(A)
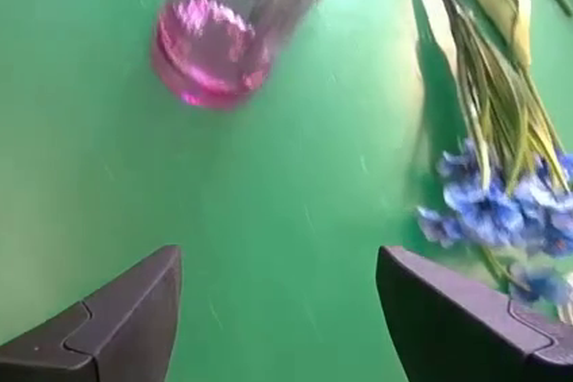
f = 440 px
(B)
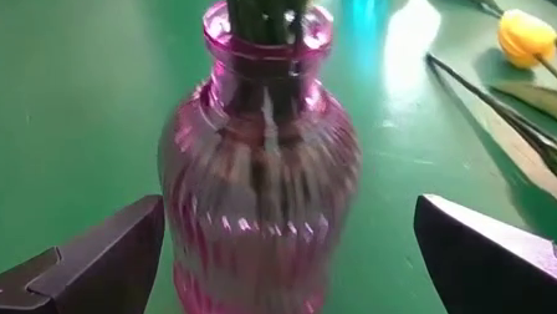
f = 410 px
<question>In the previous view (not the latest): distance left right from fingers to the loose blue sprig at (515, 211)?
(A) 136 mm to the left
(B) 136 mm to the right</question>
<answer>B</answer>
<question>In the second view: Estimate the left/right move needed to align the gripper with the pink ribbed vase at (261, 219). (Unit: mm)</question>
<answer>11 mm to the left</answer>
